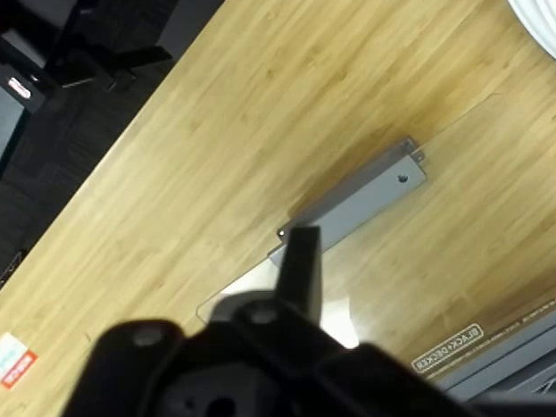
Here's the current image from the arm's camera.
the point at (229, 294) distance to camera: 56.6 centimeters
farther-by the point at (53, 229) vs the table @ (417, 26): 12.8 centimeters
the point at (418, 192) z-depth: 50.4 centimeters
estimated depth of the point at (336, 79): 49.1 centimeters
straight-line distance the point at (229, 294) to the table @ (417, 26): 26.8 centimeters
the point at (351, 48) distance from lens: 48.0 centimeters
